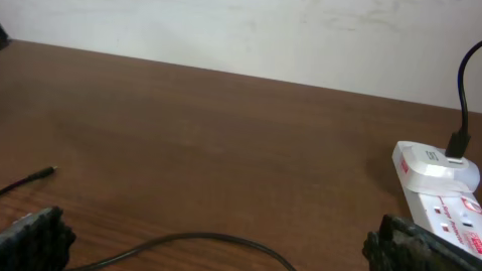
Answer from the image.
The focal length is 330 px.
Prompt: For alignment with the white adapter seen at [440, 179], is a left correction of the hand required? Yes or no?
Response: no

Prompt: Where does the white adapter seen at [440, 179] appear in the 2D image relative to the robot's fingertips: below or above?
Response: above

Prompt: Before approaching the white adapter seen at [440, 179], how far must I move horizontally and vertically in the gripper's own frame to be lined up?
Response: 21.8 centimetres to the right; 13.2 centimetres down

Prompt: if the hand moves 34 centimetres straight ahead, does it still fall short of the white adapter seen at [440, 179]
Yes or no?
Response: no

